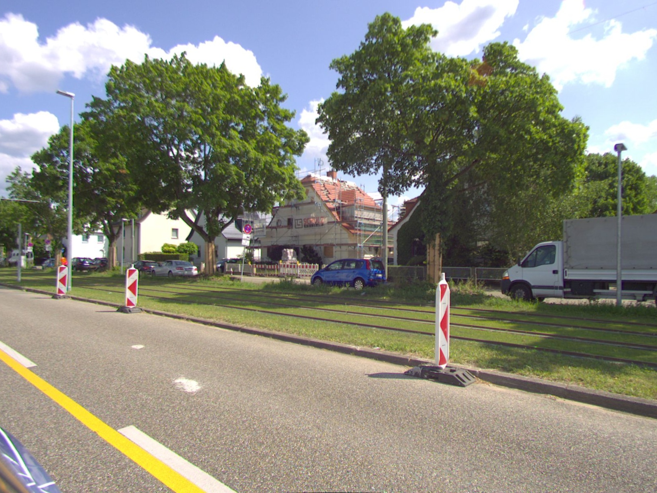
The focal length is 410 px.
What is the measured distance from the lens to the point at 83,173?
35.6 metres

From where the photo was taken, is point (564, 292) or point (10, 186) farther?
point (10, 186)

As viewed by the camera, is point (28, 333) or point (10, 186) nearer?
point (28, 333)

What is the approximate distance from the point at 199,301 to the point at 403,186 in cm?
1195

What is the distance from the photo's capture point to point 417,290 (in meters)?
16.0

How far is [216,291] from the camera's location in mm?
20061

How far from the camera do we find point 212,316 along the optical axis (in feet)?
33.0

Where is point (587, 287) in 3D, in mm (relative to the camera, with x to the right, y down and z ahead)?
(8109, 1242, 12611)

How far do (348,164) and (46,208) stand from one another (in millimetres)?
43359

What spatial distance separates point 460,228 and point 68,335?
2053 centimetres

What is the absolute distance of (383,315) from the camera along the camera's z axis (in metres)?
10.9

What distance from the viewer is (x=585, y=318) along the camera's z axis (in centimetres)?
1017

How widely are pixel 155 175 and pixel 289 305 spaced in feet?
55.9

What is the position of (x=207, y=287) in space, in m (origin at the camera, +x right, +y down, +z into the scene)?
(-6.72, 2.20, 22.92)

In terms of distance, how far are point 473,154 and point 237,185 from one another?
1664 centimetres

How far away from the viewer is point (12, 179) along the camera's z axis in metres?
47.5

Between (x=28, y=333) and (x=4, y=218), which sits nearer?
(x=28, y=333)

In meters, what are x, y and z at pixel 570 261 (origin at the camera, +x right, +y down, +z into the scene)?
(7.77, 0.47, 12.95)

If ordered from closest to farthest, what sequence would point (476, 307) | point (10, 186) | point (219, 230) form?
point (476, 307) < point (219, 230) < point (10, 186)

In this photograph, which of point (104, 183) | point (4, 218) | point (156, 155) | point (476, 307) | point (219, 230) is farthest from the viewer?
point (4, 218)

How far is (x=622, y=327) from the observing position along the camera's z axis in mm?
9010

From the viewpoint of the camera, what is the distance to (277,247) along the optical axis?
44.1 m

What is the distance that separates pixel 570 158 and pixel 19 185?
56.0 metres
